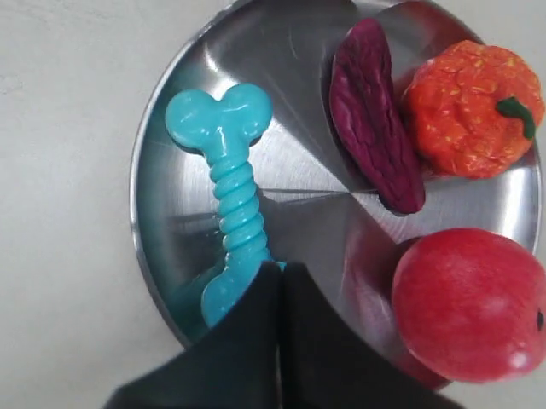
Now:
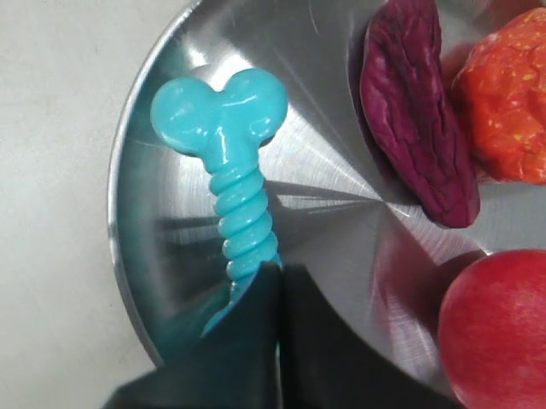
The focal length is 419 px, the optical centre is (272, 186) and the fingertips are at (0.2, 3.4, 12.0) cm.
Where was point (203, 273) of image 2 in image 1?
[203, 249]
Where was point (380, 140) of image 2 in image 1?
[346, 142]
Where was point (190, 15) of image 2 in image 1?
[198, 41]
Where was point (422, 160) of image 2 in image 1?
[377, 158]
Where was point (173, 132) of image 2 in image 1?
[182, 131]
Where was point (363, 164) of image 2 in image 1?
[333, 162]
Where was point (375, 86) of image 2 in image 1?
[341, 99]
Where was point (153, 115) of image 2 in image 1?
[167, 118]
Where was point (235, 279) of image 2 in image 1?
[229, 250]
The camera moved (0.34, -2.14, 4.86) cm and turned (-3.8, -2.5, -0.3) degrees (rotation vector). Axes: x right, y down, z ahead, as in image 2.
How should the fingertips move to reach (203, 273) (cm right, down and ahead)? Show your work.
Same point in image 1: (203, 249)
Lens distortion: small
With the camera's turn undone = (203, 249) rotated by (3.8, 2.5, 0.3) degrees = (222, 220)
Disparity in y = 220 - 273 = -53 px
Pixels from centre = 220 - 186 = 34 px
Depth = (focal length * move down - pixels from centre * move ahead) / disparity = (419 * (-2.14) - 34 * 4.86) / (-53) = (-896.66 - 165.24) / (-53) = -1061.9 / (-53) = 20.0 cm
Right of the camera = (x - centre x) * depth / focal length = (203 - 272) * 20.0 / 419 = -3.3 cm
Down from the camera = (y - centre y) * depth / focal length = (273 - 186) * 20.0 / 419 = 4.2 cm
Offset = (right, down, depth) - fingertips = (-3.3, 4.2, 20.0) - (0.2, 3.4, 12.0) = (-3.5, 0.8, 8.0) cm
Would the fingertips close on that exact spot? no
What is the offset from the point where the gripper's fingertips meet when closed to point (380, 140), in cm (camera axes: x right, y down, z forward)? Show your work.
Same point in image 1: (346, 142)
Lens distortion: small
With the camera's turn undone = (346, 142) rotated by (3.8, 2.5, 0.3) degrees = (366, 114)
Disparity in y = 114 - 140 = -26 px
Pixels from centre = 114 - 186 = -72 px
Depth = (focal length * move down - pixels from centre * move ahead) / disparity = (419 * (-2.14) - (-72) * 4.86) / (-26) = (-896.66 - (-349.92)) / (-26) = -546.74 / (-26) = 21.0 cm
Right of the camera = (x - centre x) * depth / focal length = (380 - 272) * 21.0 / 419 = 5.4 cm
Down from the camera = (y - centre y) * depth / focal length = (140 - 186) * 21.0 / 419 = -2.3 cm
Offset = (right, down, depth) - fingertips = (5.4, -2.3, 21.0) - (0.2, 3.4, 12.0) = (5.2, -5.7, 9.0) cm
Would the fingertips close on that exact spot? no
